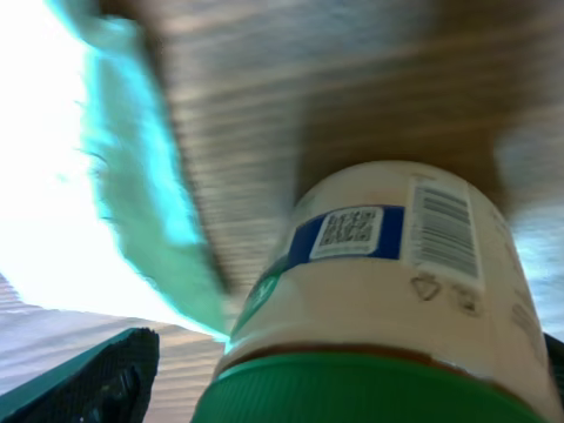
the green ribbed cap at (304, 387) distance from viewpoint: 54 millimeters
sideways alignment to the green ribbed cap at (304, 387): Left by 5 millimeters
